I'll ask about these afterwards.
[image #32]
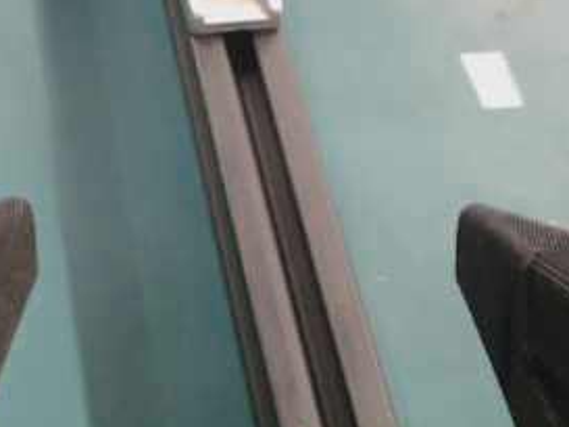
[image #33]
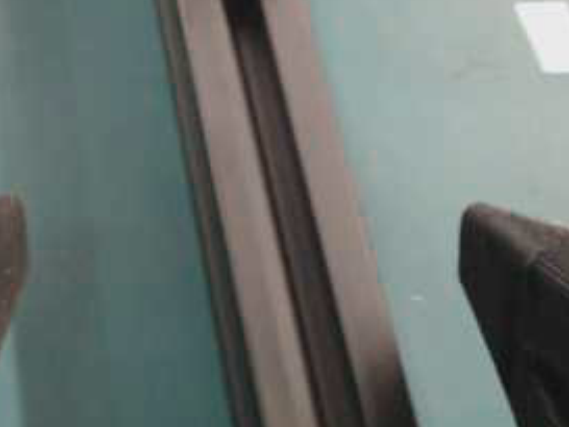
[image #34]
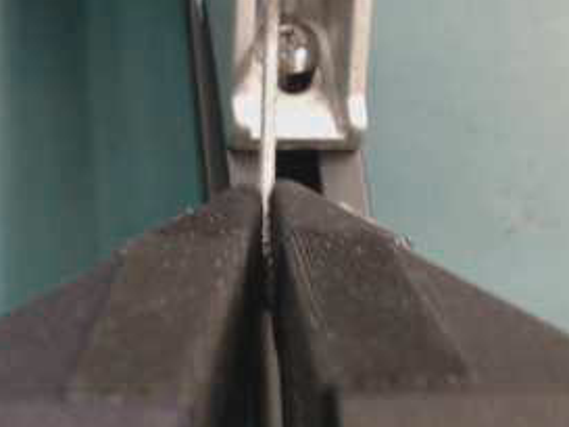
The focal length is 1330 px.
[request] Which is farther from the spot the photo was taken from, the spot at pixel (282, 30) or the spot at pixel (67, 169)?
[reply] It's the spot at pixel (67, 169).
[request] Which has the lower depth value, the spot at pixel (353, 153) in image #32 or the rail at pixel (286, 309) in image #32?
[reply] It looks like the rail at pixel (286, 309) in image #32 is nearer.
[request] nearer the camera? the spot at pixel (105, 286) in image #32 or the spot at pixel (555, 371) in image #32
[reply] That's the spot at pixel (555, 371) in image #32.
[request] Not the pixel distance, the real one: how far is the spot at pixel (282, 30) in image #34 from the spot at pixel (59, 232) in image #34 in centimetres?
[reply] Straight line: 5.0 centimetres.
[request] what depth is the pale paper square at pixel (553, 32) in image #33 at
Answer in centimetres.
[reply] 25.4 centimetres.
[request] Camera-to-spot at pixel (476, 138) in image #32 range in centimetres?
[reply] The depth is 30.6 centimetres.
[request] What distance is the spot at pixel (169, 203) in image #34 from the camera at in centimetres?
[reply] About 21.2 centimetres from the camera.
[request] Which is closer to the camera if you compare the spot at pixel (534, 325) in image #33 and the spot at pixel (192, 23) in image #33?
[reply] Pretty sure it's the spot at pixel (534, 325) in image #33.
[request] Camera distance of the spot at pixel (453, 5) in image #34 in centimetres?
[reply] Around 24.7 centimetres.
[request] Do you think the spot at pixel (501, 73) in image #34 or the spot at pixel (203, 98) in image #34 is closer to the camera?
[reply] Looks like the spot at pixel (203, 98) in image #34.
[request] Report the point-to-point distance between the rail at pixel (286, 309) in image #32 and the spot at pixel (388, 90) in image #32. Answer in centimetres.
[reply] Estimated: 10.0 centimetres.
